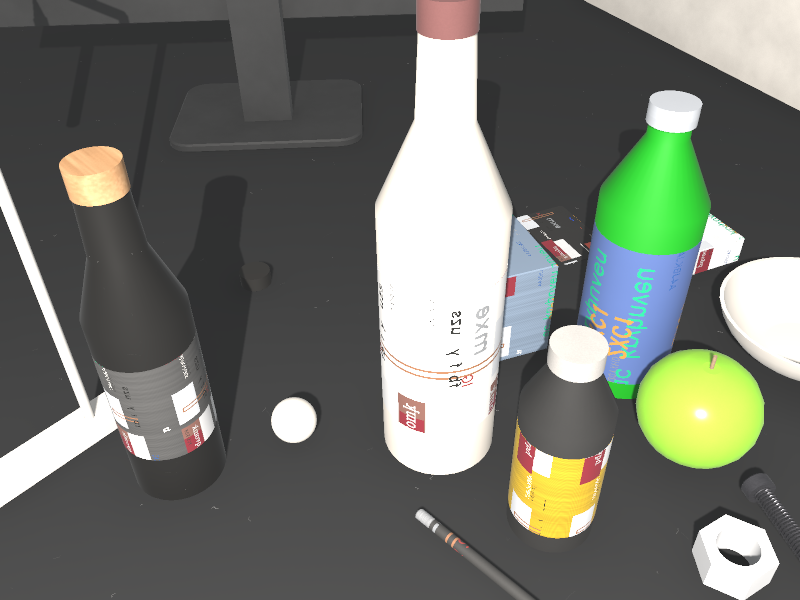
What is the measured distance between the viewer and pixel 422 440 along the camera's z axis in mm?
497

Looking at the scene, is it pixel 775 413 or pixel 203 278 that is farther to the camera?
pixel 203 278

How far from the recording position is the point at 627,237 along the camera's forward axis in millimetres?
486

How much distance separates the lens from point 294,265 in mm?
701

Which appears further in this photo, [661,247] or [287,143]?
[287,143]

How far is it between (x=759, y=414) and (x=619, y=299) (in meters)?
0.11

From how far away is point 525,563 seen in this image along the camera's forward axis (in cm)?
46.3

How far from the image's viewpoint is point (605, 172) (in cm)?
82.3

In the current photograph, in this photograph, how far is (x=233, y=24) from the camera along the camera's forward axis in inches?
32.96

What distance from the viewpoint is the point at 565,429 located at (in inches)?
15.90

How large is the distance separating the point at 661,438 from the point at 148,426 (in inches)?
12.48

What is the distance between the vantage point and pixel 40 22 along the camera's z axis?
0.85 metres

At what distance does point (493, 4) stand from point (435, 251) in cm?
56.0

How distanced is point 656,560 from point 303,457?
234mm

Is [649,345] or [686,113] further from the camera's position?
[649,345]

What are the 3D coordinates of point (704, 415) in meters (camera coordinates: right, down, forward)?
(0.186, 0.070, 0.472)

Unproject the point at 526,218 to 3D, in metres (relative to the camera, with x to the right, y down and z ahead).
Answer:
(0.123, -0.079, 0.754)

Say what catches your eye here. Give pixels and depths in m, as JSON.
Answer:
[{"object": "bottle", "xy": [142, 335], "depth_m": 0.417}, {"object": "ball", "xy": [294, 420], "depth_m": 0.519}]
